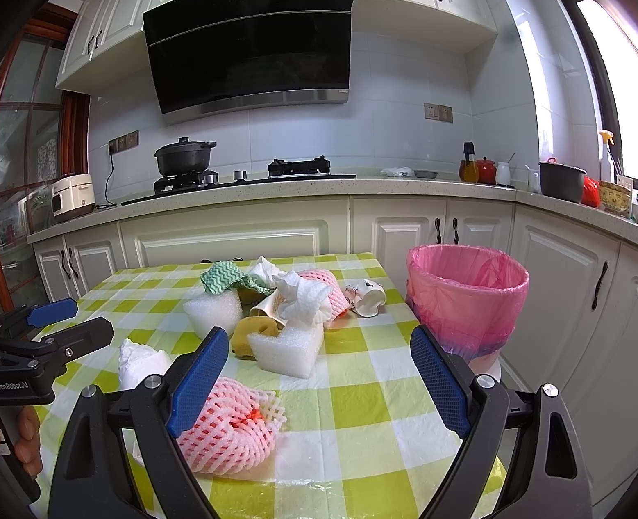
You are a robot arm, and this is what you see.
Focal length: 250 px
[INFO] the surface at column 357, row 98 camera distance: 105.0 cm.
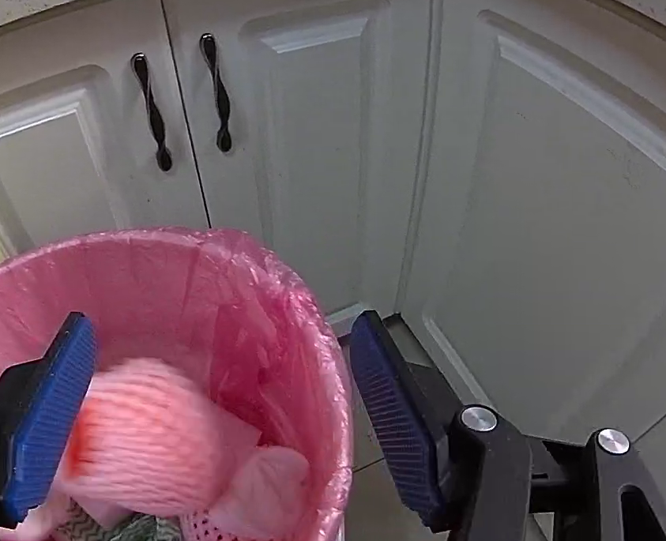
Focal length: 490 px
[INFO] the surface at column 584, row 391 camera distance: 49.7 cm.
